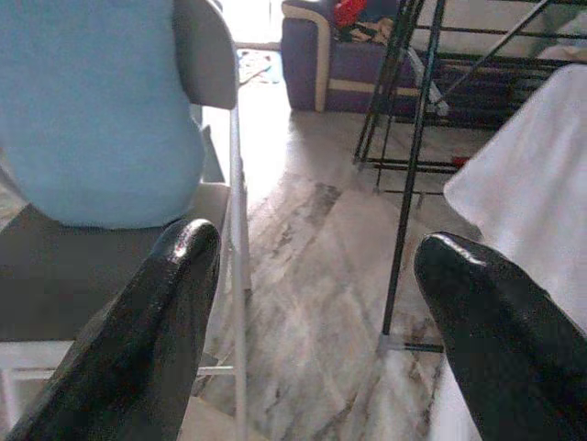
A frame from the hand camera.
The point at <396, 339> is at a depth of 34.0 inches.
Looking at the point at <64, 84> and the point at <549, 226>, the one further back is the point at <64, 84>.
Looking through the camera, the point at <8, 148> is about 19.6 inches away.
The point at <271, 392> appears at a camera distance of 30.0 inches.
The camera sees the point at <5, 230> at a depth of 21.7 inches.
